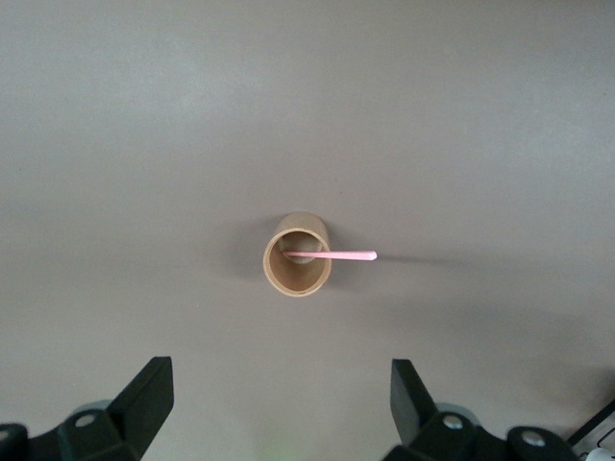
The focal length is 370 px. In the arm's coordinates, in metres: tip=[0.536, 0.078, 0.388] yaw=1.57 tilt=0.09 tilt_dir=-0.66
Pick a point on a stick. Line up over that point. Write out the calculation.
Stick: at (332, 254)
Where the gripper would land: (313, 223)
Offset right in the picture ≈ 0.024 m
Offset up in the picture ≈ -0.013 m
Picture right, in the arm's axes = (cos(yaw), sin(yaw)) = (cos(1.57), sin(1.57)) = (0.001, 1.000)
Picture up, in the arm's axes = (-sin(yaw), cos(yaw)) = (-1.000, 0.001)
Move = offset right · picture right + offset up · picture up = 0.024 · (0.001, 1.000) + (-0.013) · (-1.000, 0.001) = (0.013, 0.024) m
Goal = tip + move = (0.536, 0.078) + (0.013, 0.024) = (0.549, 0.102) m
Distance to move = √(0.013² + 0.024²) = 0.027 m
Lined up before moving (within 0.02 m)? 0.027 ≥ 0.02, so no
